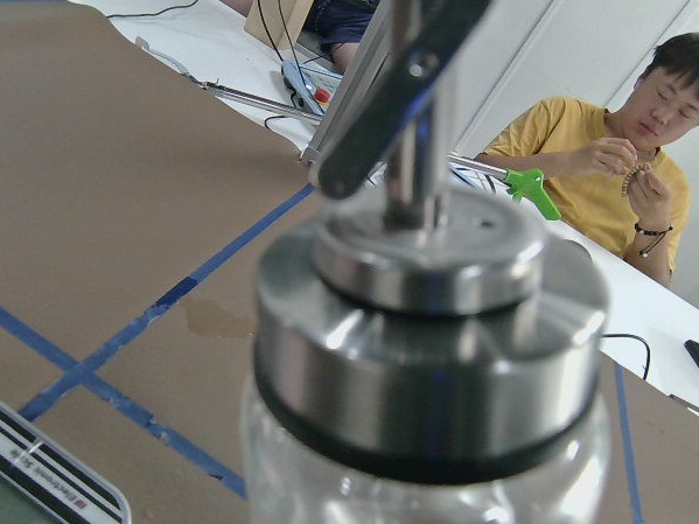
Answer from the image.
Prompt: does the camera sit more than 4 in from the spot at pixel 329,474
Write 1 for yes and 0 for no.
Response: 1

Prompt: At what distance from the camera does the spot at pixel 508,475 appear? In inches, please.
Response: 7.3 in

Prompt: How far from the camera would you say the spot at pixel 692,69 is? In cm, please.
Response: 115.7 cm

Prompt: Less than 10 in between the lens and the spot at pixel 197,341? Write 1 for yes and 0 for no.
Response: 0

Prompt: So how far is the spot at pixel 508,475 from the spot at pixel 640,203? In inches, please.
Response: 47.0 in

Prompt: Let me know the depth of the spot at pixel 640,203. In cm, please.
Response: 120.1 cm

